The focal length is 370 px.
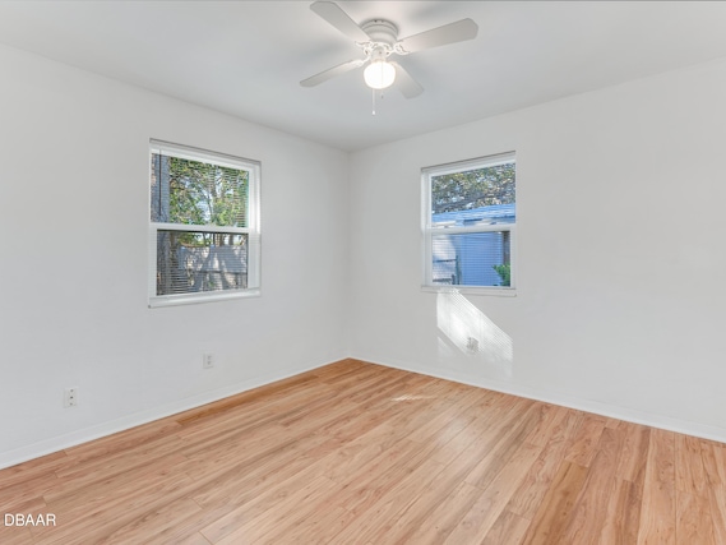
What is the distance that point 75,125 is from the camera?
242cm

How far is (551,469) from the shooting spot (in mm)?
2100

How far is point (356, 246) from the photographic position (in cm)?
440

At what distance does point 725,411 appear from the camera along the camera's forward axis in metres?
2.41

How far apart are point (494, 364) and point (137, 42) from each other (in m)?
3.56

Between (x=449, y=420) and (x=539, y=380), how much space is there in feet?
3.12

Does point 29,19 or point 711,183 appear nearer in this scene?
point 29,19

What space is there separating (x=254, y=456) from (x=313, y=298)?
202 centimetres

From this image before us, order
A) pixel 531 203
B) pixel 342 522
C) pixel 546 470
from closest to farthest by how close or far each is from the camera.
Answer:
pixel 342 522, pixel 546 470, pixel 531 203

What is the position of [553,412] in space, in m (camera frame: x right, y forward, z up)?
(1.47, 2.86, -1.09)

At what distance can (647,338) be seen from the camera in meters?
2.66

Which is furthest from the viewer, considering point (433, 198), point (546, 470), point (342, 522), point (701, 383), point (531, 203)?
point (433, 198)

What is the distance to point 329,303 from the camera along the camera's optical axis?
4.26 m

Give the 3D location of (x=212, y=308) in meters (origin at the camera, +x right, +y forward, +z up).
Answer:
(-1.30, 3.16, -0.31)

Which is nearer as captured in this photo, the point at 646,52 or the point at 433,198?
the point at 646,52

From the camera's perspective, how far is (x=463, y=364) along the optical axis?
3568 mm

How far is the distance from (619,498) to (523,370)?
1.39 metres

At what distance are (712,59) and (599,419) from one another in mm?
2554

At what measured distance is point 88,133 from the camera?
97.4 inches

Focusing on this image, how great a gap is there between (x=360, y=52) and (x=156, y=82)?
1.50 m

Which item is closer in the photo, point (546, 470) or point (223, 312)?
point (546, 470)

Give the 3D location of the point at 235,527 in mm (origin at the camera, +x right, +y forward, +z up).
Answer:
(-573, 1648, -1144)

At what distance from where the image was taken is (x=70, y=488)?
1942 millimetres
